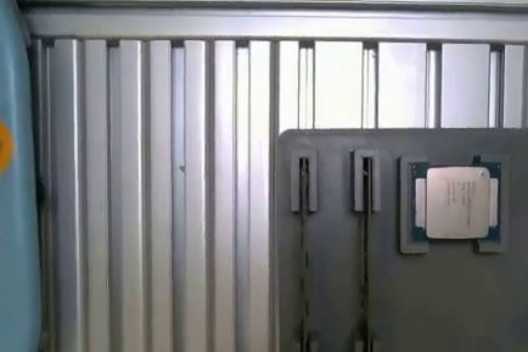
Determine whether the square silver processor is narrower than 2.2 cm. Answer yes or no.
no
